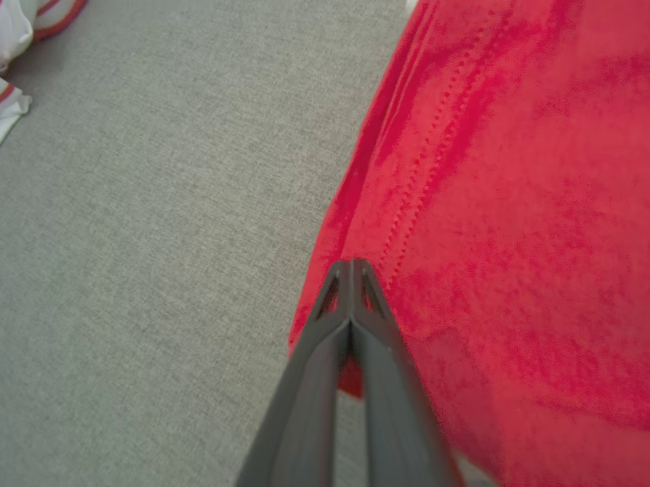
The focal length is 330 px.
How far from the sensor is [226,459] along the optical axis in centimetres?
12.8

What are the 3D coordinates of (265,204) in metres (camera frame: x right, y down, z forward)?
(-0.026, -0.017, 0.148)

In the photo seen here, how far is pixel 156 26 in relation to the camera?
20.3 centimetres

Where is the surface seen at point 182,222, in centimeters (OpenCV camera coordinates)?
(-6.6, -1.0, 15.7)

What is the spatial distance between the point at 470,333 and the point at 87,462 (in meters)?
0.172

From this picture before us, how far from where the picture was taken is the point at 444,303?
0.382 ft

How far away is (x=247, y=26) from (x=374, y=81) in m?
0.086

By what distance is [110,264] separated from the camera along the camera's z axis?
0.162 meters

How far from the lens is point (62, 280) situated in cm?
16.9

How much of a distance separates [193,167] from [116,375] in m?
0.101

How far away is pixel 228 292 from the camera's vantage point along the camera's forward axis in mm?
142

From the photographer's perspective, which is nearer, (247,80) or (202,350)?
(202,350)

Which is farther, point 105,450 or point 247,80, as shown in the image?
point 247,80

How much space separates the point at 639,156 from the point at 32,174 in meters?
0.291

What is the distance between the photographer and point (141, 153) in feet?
0.574

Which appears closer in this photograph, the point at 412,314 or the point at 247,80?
the point at 412,314

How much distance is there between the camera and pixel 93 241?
6.63 inches

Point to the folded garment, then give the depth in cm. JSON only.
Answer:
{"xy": [581, 202], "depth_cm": 11.3}
